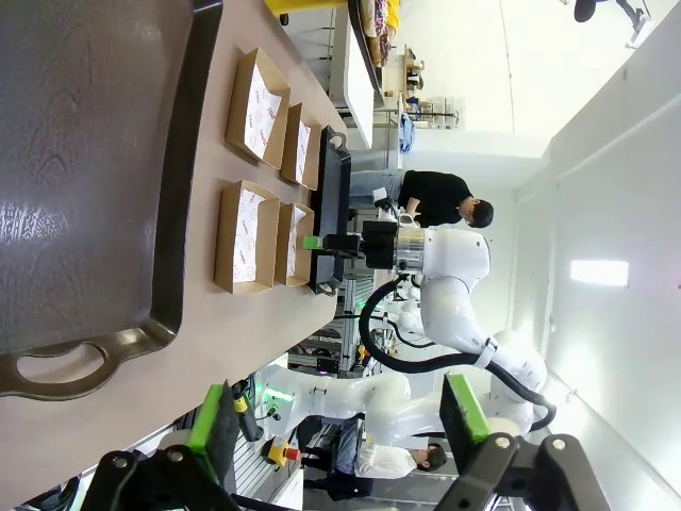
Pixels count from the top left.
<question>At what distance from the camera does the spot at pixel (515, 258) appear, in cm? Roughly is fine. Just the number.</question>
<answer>468</answer>
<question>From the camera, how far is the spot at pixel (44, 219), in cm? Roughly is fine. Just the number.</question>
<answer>21</answer>
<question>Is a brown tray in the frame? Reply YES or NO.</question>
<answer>YES.</answer>
